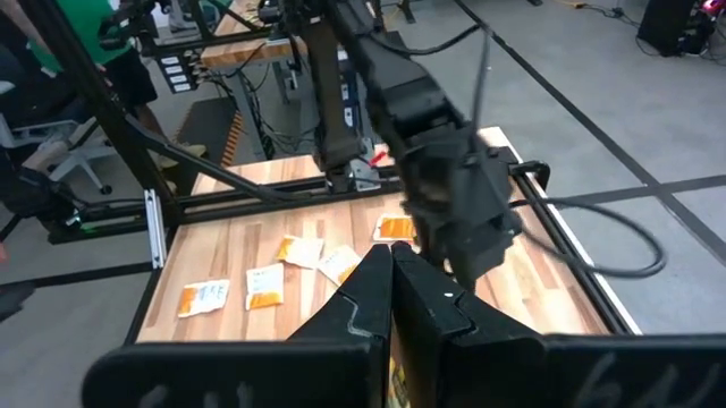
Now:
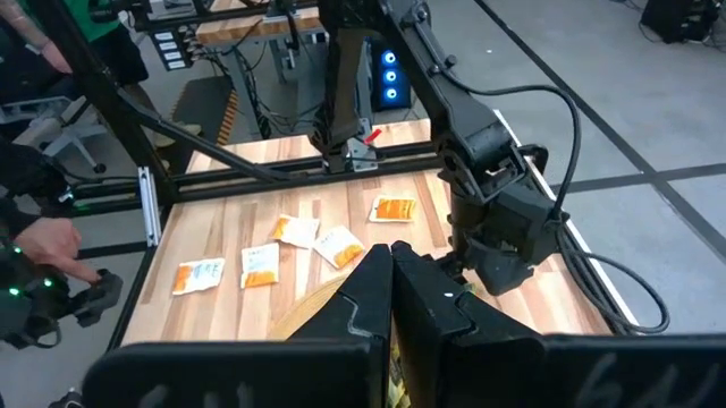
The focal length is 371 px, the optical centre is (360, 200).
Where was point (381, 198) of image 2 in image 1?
[385, 217]
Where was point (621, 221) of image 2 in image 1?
[626, 234]
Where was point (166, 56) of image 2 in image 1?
[171, 79]
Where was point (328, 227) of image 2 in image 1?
[332, 246]
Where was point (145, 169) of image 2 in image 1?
[151, 191]
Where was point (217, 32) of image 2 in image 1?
[221, 55]
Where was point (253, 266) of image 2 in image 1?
[258, 287]
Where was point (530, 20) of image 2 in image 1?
[528, 37]
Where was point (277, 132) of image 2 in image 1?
[281, 151]
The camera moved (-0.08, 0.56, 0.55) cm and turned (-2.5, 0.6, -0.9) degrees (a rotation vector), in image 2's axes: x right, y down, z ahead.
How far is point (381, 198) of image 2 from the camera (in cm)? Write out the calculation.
Match in image 1: (385, 217)
Lens distortion: small
Corrected for the turn = (385, 217) rotated by (2.5, -0.6, 0.9) degrees = (381, 201)
Disparity in y = 201 - 198 = 3 px, too small to triangulate
Estimated depth ≈ 73.4 cm
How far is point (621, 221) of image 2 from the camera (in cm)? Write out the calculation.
Match in image 1: (626, 234)
Lens distortion: small
Corrected for the turn = (626, 234) rotated by (2.5, -0.6, 0.9) degrees = (619, 222)
Disparity in x = 619 - 621 = -2 px, too small to triangulate
Estimated depth ≈ 166.0 cm
